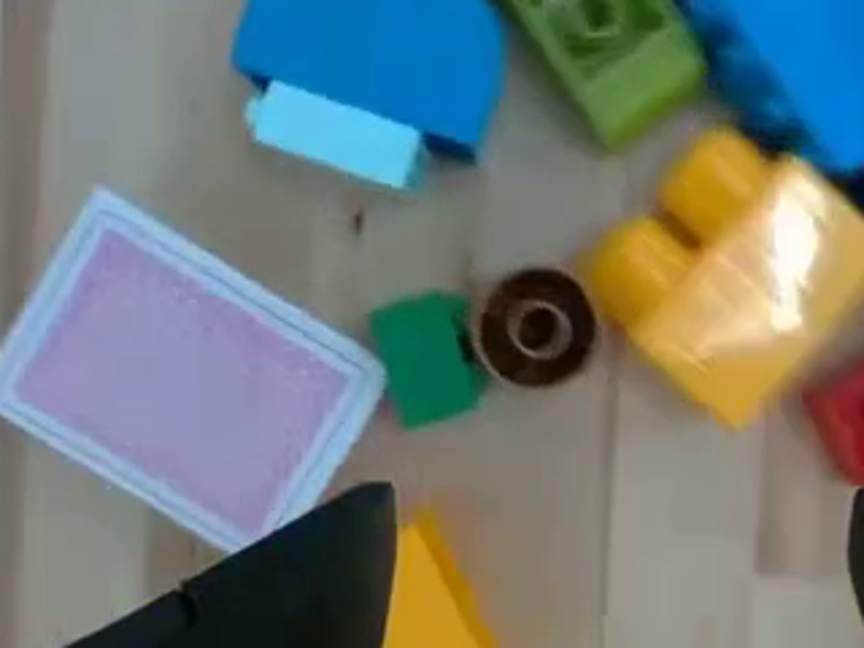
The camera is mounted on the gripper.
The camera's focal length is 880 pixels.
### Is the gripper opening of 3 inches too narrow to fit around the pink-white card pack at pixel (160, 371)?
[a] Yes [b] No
b

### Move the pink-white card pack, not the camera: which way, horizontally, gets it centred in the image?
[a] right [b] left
a

